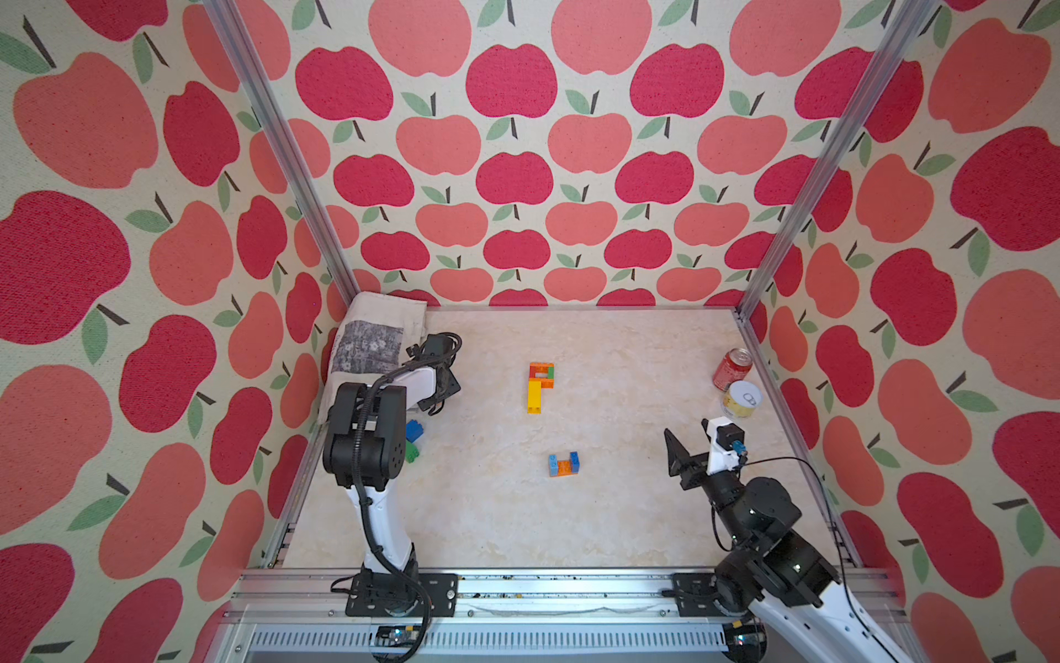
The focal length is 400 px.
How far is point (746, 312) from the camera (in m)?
1.260
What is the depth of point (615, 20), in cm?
76.3
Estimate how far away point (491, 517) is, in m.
0.847
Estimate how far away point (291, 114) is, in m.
0.865
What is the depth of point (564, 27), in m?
0.771
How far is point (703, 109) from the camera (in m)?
0.871
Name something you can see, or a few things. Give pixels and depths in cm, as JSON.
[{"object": "aluminium base rail", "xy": [499, 617], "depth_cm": 73.5}, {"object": "red soda can", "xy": [736, 365], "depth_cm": 96.5}, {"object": "yellow tin can", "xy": [740, 399], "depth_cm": 96.2}]
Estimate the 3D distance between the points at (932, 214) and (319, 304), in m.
1.310
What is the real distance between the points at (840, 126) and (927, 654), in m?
1.007
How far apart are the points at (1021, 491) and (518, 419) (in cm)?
83.2
